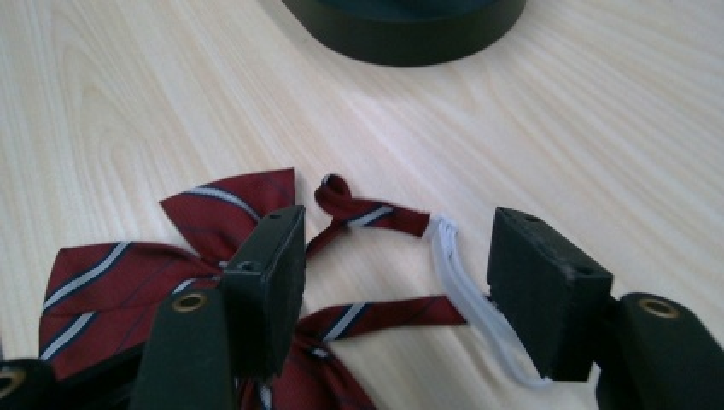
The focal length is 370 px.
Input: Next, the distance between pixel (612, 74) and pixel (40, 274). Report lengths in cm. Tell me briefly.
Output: Taking depth into account, pixel (612, 74) and pixel (40, 274) are 30.1 centimeters apart.
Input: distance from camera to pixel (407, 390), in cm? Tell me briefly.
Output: Looking through the camera, pixel (407, 390) is about 13.8 centimeters away.
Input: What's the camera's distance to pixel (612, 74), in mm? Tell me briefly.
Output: The depth of pixel (612, 74) is 199 millimeters.
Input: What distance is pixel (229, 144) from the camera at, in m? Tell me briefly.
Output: The camera sees pixel (229, 144) at a depth of 0.193 meters.
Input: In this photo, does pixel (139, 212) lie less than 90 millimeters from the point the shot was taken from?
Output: no
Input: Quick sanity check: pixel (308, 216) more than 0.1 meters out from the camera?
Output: yes
